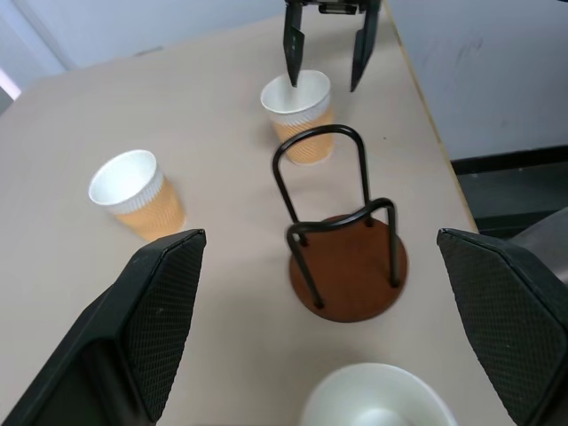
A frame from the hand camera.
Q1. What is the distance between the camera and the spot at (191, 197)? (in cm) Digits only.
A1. 42

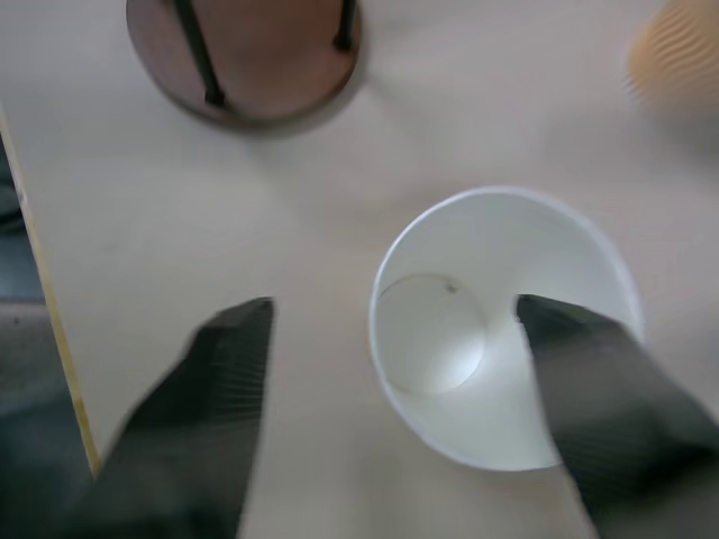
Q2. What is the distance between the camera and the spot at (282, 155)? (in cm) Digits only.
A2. 20

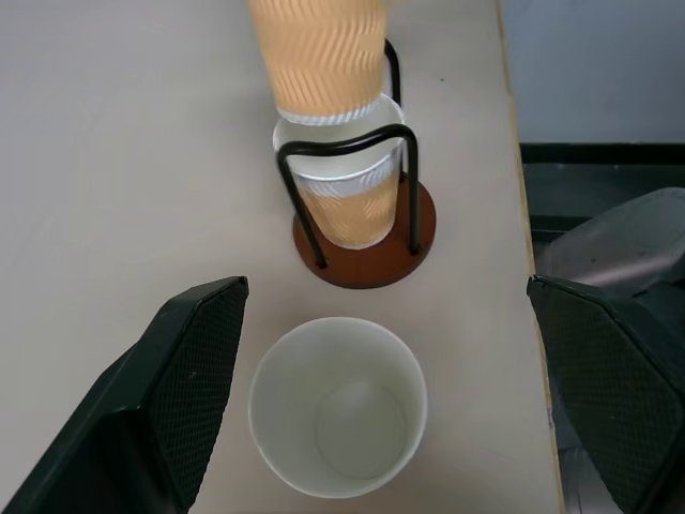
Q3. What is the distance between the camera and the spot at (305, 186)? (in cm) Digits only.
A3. 22

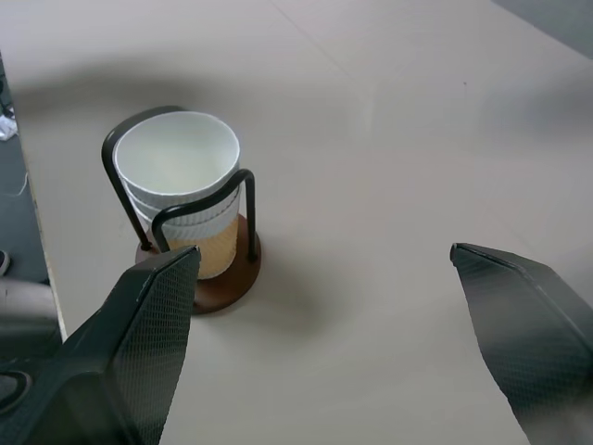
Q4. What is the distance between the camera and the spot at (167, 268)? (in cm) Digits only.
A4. 8

